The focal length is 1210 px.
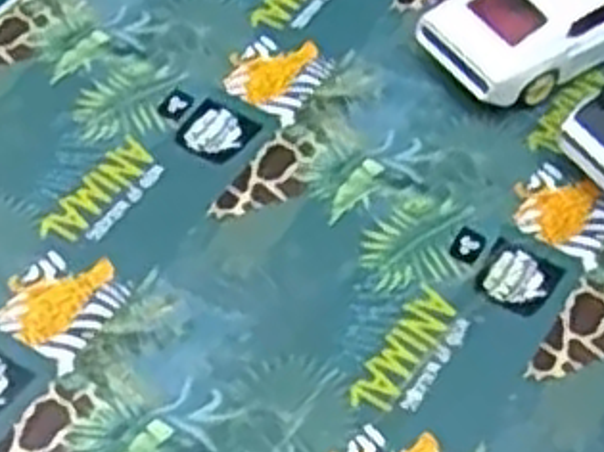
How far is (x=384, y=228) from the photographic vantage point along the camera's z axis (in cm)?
47.9

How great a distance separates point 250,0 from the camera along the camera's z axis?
56.4cm

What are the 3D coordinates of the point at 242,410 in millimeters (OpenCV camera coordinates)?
(-21, 66, 431)

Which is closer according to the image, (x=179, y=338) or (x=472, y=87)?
(x=179, y=338)

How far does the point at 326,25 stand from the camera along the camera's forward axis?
55.7 centimetres

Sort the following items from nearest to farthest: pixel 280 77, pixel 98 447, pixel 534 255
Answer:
pixel 98 447 → pixel 534 255 → pixel 280 77

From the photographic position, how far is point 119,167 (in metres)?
0.503

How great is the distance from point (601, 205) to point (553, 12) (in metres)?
0.085

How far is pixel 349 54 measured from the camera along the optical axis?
0.543 meters

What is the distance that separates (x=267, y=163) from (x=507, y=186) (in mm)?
99

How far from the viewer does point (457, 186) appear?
0.495 meters

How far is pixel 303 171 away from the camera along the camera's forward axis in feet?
1.645

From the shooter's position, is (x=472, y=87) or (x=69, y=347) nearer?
(x=69, y=347)

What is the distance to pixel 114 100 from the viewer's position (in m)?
0.525

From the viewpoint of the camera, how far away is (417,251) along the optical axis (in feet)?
1.550

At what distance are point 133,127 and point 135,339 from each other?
107 mm

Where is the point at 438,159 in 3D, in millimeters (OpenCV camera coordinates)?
(57, -28, 505)

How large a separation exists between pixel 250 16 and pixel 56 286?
0.166 meters

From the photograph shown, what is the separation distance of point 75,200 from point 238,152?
6.9 cm

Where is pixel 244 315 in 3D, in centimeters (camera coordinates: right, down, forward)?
(-2.2, 3.3, 45.7)

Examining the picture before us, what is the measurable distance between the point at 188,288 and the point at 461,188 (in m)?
0.119

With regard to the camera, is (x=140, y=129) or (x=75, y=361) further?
(x=140, y=129)

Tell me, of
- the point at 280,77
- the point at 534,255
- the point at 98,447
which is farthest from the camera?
the point at 280,77
